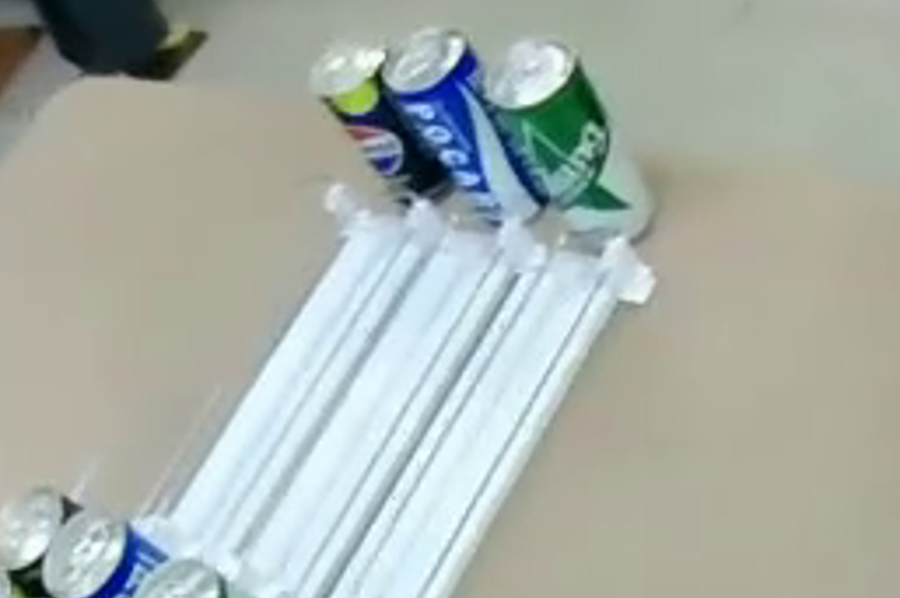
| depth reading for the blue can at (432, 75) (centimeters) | 69 |
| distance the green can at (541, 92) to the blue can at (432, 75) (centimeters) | 8 |
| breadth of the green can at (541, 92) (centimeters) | 5 |
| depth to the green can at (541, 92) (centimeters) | 65 |
